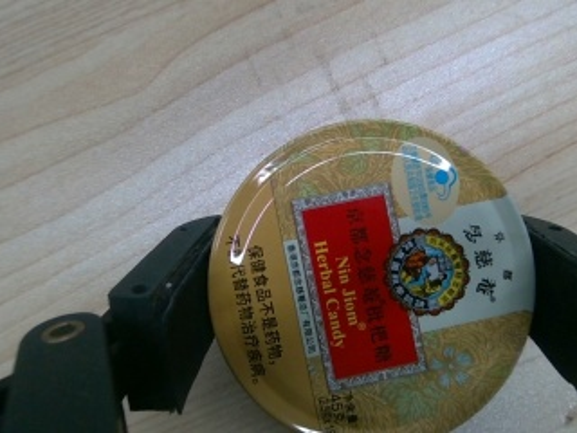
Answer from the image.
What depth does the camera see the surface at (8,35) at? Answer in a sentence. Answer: It's roughly 12.2 cm from the lens.
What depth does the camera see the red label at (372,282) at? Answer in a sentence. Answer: It's roughly 7.3 cm from the lens.
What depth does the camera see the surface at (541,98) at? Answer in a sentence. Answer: It's roughly 10.7 cm from the lens.
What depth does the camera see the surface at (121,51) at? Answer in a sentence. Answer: It's roughly 11.9 cm from the lens.
